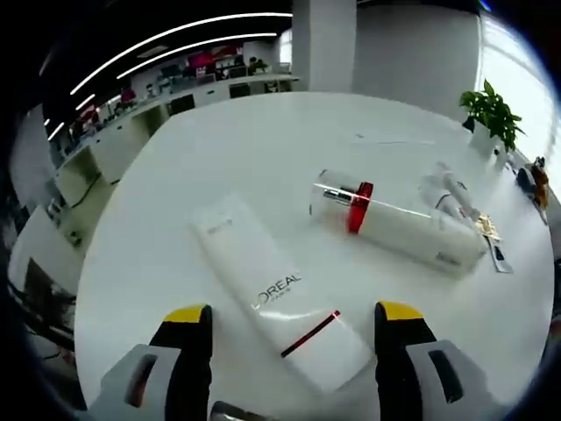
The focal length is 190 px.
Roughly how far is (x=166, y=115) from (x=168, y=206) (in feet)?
9.763

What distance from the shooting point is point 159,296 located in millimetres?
119

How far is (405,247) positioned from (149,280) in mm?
232

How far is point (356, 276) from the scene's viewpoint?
0.440 ft

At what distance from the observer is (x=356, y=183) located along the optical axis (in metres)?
0.152

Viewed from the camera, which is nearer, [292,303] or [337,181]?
[292,303]

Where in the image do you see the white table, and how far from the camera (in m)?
(219, 149), 0.286 m

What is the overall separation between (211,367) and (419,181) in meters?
0.325

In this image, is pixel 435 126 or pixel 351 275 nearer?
pixel 351 275

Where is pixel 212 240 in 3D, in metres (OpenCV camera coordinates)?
(-0.069, 0.018, 0.156)

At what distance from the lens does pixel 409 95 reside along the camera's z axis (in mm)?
1822

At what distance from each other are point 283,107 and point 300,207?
430 mm

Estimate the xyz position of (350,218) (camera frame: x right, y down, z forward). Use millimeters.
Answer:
(52, -2, 153)

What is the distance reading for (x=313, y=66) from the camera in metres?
1.858

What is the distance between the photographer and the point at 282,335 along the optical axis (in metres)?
0.087

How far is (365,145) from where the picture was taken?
0.296 m

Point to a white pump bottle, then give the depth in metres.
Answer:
(399, 224), 0.132 metres

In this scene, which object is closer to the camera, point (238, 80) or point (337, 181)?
point (337, 181)

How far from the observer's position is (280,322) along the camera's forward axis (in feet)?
0.303

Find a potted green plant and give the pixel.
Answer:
[491,111]
